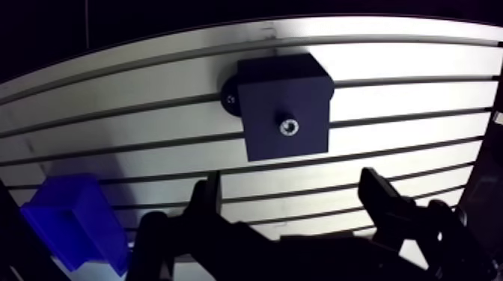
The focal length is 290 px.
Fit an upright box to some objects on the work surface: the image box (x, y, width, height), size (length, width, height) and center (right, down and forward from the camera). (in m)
dark blue box: [237, 54, 97, 107]; [0.075, 0.074, 0.070]; [0.028, -0.037, 0.265] m

